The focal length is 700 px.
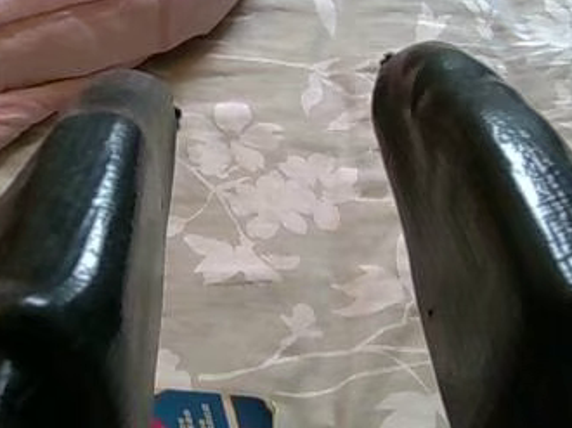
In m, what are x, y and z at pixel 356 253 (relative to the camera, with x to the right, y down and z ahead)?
(0.044, 0.026, 0.442)

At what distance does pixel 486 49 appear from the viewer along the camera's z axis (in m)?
0.551

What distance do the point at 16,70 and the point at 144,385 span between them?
43.9 centimetres

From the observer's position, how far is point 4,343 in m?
0.066

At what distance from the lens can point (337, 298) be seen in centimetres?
42.3

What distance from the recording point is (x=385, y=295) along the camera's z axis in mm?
425

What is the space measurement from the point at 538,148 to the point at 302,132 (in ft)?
1.411

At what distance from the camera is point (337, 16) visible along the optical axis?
1.861ft

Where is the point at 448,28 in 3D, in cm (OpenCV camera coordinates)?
(13.0, -14.9, 56.4)

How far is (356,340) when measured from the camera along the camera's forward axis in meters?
0.409

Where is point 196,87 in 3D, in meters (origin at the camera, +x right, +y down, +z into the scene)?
(-0.066, -0.093, 0.514)

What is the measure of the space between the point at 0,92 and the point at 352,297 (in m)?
0.275

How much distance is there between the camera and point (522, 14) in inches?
22.67

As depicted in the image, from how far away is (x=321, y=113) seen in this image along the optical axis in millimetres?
506

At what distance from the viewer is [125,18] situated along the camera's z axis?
48.3cm

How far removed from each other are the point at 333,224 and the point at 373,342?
8.3cm

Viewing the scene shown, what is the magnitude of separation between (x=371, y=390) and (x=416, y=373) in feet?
0.091
